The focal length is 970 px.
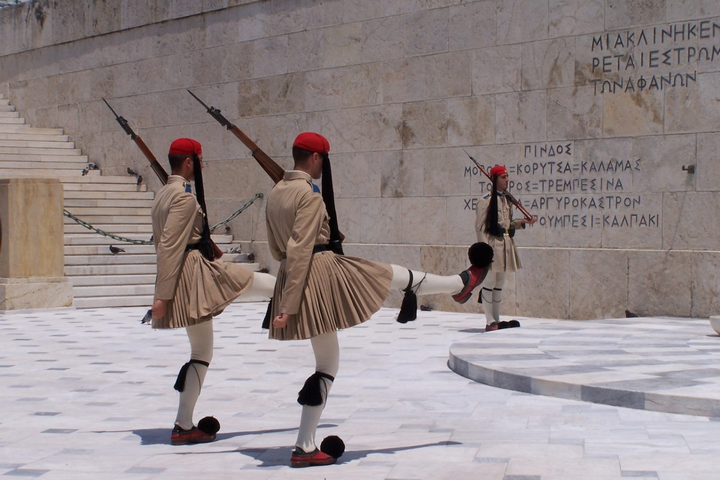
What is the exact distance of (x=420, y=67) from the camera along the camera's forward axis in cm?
1378

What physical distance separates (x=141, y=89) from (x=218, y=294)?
13.5 meters

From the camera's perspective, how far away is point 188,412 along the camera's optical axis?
18.0 feet

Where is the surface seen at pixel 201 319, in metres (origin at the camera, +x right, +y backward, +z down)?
(-0.87, -5.31, 0.44)

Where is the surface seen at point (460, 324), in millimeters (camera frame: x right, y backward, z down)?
(1229, -11859, 1036)

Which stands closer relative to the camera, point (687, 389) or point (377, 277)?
point (377, 277)

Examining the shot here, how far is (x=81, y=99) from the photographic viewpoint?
1953 cm

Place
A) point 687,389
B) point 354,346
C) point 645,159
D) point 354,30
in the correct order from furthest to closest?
point 354,30
point 645,159
point 354,346
point 687,389

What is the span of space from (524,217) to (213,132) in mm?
6294

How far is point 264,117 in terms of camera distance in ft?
51.8

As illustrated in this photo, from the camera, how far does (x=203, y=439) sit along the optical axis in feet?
18.0

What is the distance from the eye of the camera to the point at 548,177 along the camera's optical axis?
40.6 ft

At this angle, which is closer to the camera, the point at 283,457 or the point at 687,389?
the point at 283,457

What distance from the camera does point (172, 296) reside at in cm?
533

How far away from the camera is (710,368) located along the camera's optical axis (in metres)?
7.27

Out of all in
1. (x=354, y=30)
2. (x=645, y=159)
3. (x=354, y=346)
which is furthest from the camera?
(x=354, y=30)

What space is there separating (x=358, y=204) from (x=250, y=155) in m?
2.41

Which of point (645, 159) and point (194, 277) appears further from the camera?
point (645, 159)

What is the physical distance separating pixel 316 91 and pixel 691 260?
646cm

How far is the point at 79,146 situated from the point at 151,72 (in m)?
2.71

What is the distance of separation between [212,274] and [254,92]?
35.8 feet

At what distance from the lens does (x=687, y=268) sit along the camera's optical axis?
11148 mm

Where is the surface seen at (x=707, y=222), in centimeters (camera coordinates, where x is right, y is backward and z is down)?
(399, -1112, -21)
